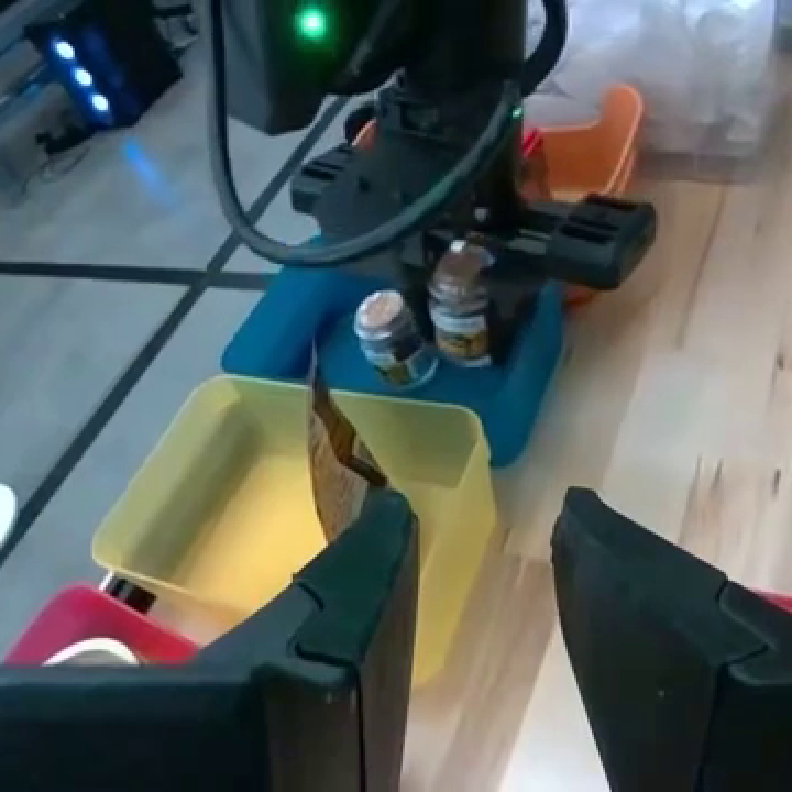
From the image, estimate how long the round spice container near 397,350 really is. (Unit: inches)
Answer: 2.6 inches.
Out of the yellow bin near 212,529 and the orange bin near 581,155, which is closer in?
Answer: The yellow bin.
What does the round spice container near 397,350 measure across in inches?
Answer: 1.4 inches.
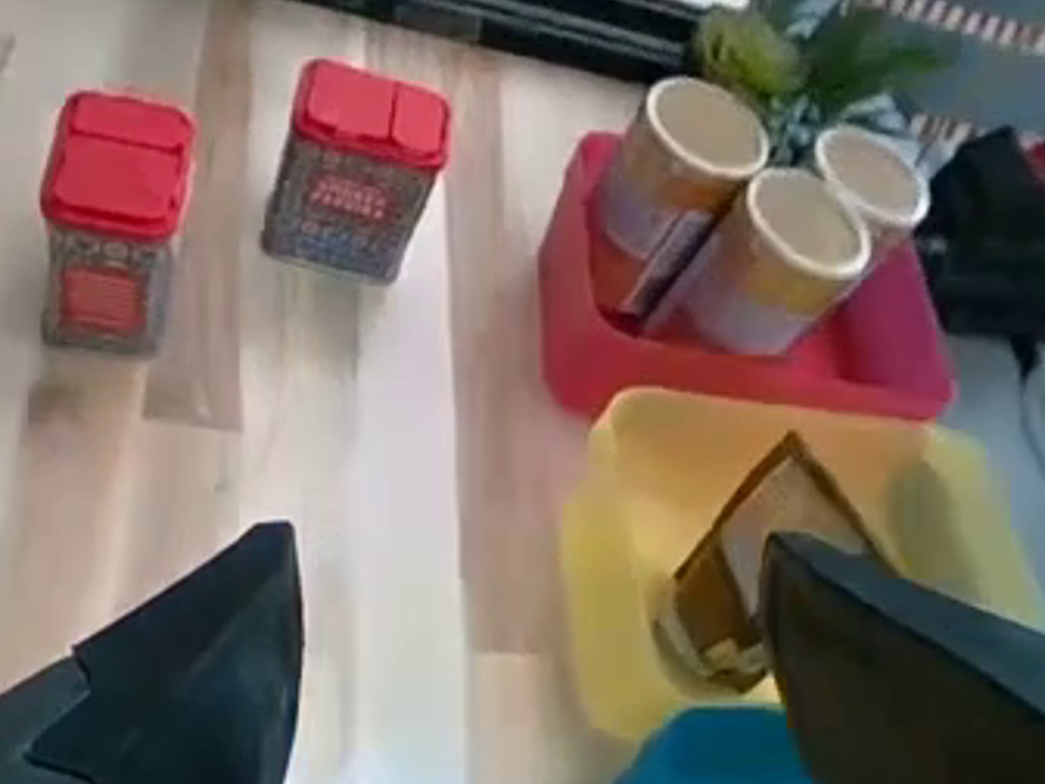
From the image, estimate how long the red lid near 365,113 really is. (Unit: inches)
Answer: 2.6 inches.
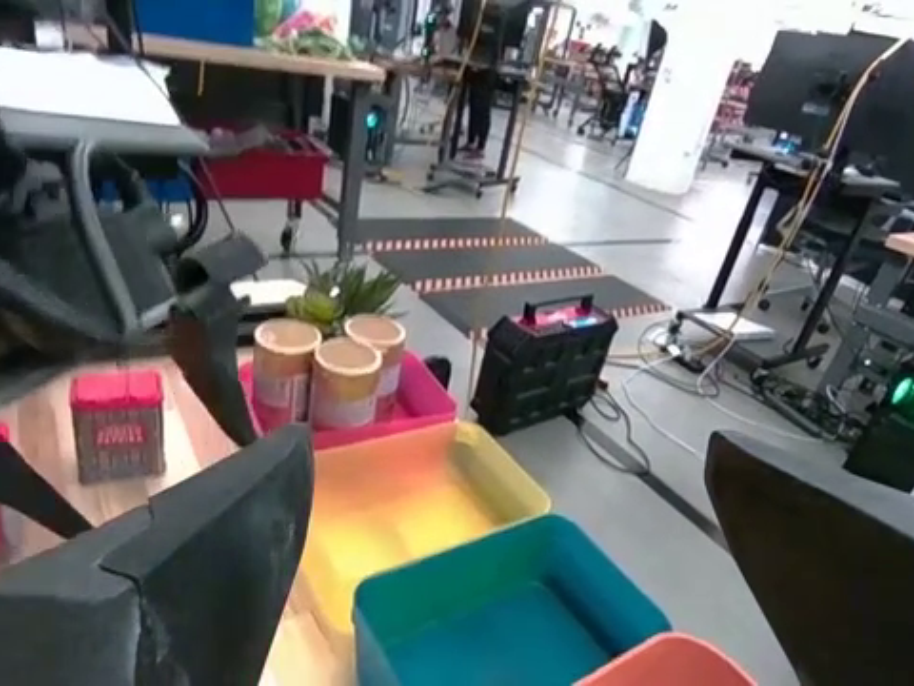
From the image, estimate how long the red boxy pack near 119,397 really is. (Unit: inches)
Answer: 3.5 inches.
